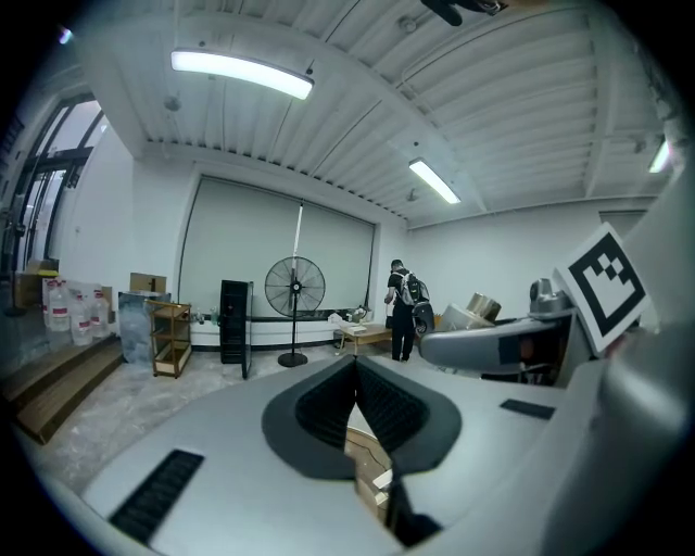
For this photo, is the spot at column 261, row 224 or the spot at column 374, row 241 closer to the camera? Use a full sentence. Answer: Between the spot at column 374, row 241 and the spot at column 261, row 224, the nearer to the camera turns out to be the spot at column 261, row 224.
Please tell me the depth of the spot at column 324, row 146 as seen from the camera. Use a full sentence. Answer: The distance from the camera to the spot at column 324, row 146 is 1.76 m.
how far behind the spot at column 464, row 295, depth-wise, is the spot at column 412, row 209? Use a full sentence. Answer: The depth offset of the spot at column 412, row 209 relative to the spot at column 464, row 295 is 0.50 m.
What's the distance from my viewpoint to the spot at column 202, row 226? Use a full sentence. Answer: In this image, the depth of the spot at column 202, row 226 is roughly 1.83 m.
